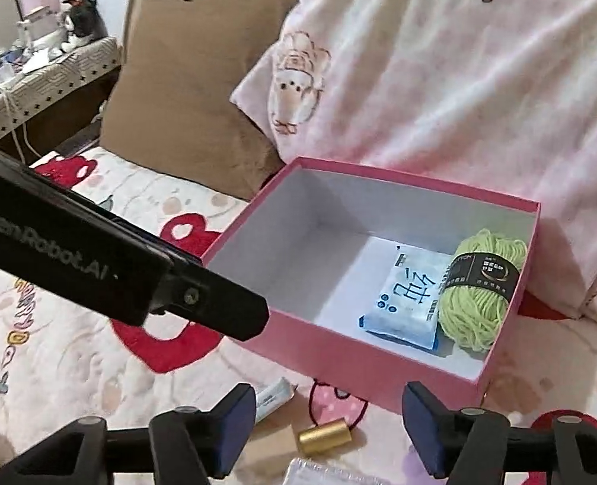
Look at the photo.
In this image, the depth of the point at <462, 73> is roughly 0.402m.
In this image, the point at <281, 108> is behind the point at <514, 367> by roughly 0.189m.
The point at <455, 22> and the point at <301, 383> are 0.379m apart.
Of the point at <475, 270> and the point at <132, 400>, the camera is closer to the point at <475, 270>.
The camera's distance to the point at <301, 383> comes out to 0.420m.
Relative to the camera, the point at <455, 22> sits at a depth of 0.384m.
